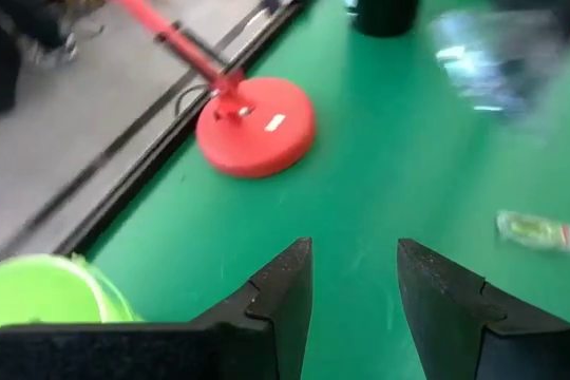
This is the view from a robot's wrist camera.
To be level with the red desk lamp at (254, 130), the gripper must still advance 31.0 cm.
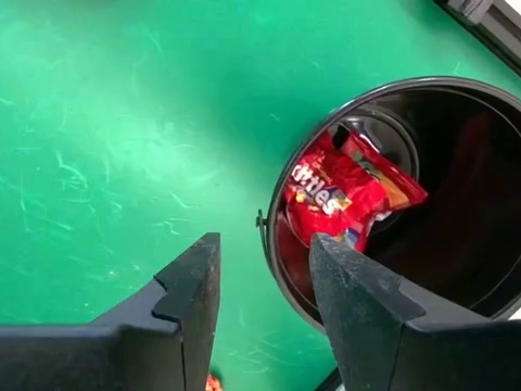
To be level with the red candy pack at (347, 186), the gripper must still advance 12.8 cm.
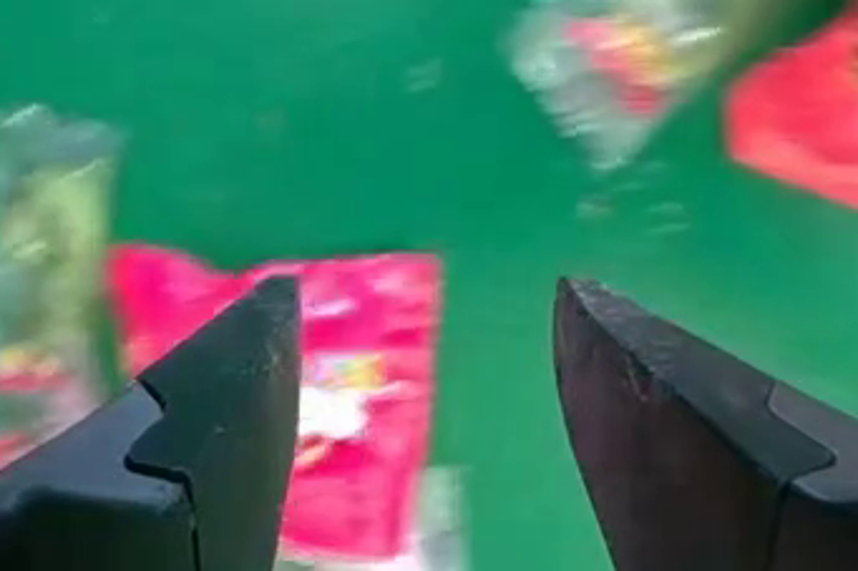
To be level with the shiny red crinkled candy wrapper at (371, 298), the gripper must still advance 7.1 cm.
